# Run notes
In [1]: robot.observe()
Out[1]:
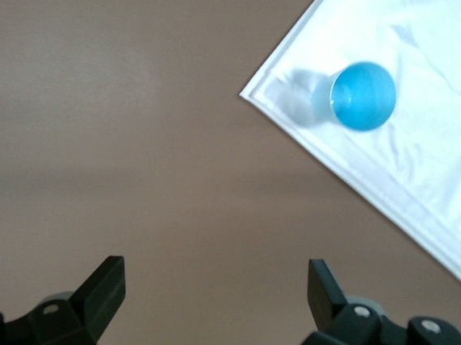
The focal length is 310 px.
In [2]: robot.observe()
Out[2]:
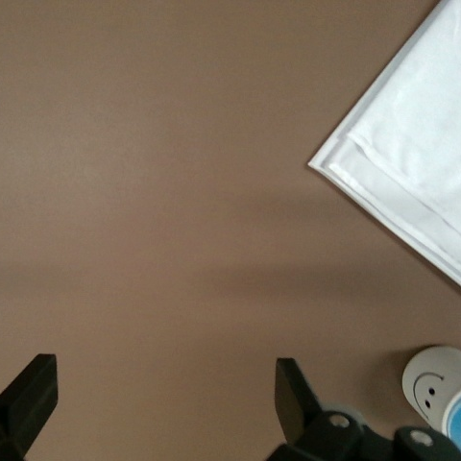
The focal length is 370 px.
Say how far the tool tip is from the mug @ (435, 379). Straight-line range from the fingertips to the mug @ (435, 379): 37.4 cm.
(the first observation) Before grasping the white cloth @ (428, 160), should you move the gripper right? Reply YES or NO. YES.
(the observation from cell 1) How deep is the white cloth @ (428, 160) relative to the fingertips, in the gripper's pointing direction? Depth-wise, along the approach, the white cloth @ (428, 160) lies in front of the fingers by 28.2 cm.
